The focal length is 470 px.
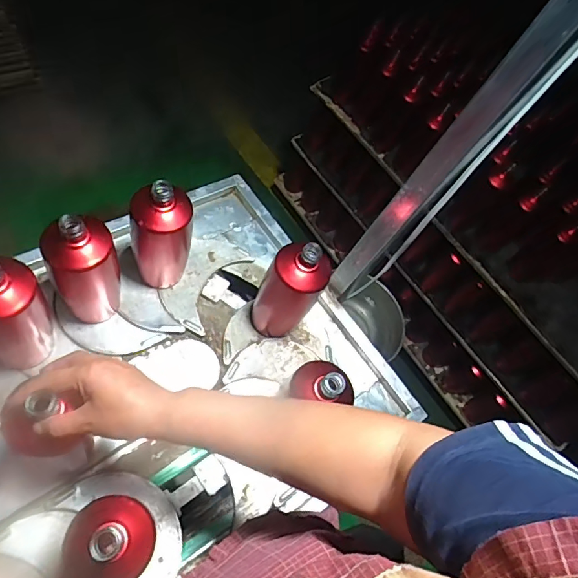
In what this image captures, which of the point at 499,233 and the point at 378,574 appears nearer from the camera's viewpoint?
the point at 378,574

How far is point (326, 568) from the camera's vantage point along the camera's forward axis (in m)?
0.283

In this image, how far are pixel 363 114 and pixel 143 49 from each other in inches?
32.42

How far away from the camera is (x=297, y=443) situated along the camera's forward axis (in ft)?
1.196

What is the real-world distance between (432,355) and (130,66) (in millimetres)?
1386

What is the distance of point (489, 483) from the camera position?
0.886ft

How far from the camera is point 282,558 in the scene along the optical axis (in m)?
0.394

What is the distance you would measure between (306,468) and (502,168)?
1.023 metres

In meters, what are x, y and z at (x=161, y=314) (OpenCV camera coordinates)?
(-0.193, 0.039, 0.708)

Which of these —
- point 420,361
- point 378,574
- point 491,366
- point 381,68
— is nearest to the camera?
point 378,574

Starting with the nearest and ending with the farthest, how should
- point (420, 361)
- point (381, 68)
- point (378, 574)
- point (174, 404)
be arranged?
point (378, 574) → point (174, 404) → point (381, 68) → point (420, 361)

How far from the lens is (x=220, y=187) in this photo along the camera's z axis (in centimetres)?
85.5

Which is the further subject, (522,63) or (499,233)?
(499,233)

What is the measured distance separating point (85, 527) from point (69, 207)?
1.492 meters

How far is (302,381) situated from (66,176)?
1.442 metres

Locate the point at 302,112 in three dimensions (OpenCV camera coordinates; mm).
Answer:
(43, -544, 1438)

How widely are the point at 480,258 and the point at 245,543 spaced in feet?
3.310

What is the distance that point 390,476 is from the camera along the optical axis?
34.3 cm

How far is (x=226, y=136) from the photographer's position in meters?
1.753

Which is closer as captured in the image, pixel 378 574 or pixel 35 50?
pixel 378 574

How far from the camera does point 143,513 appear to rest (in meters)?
0.437

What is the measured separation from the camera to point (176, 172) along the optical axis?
177.7 cm

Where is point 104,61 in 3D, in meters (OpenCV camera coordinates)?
(-0.610, -0.751, 1.545)
